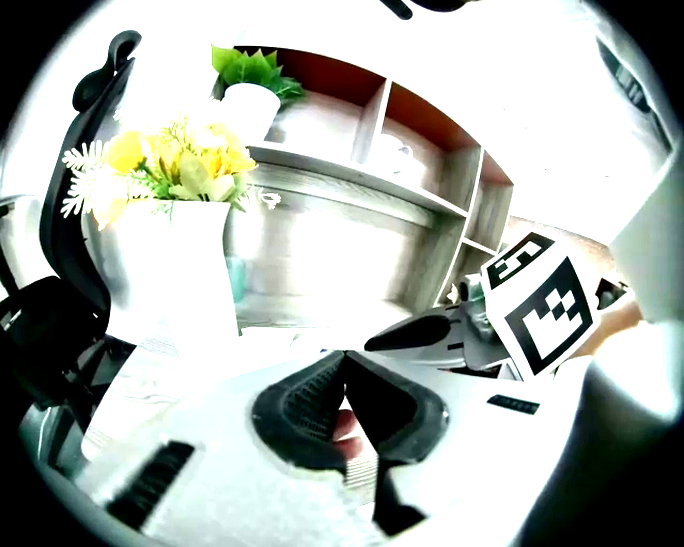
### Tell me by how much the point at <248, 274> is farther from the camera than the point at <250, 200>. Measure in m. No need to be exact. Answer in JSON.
{"estimate_m": 0.06}

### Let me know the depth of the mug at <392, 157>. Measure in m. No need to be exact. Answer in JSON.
{"estimate_m": 0.28}

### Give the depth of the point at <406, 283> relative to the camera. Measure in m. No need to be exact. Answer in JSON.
{"estimate_m": 0.55}

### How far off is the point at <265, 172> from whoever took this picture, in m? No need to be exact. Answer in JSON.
{"estimate_m": 0.31}

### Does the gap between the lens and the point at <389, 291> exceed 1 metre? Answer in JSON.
{"estimate": false}

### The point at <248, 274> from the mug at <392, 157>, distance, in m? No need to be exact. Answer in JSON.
{"estimate_m": 0.44}

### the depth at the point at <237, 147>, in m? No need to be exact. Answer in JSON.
{"estimate_m": 0.12}

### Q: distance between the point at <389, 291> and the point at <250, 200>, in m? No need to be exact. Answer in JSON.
{"estimate_m": 0.49}

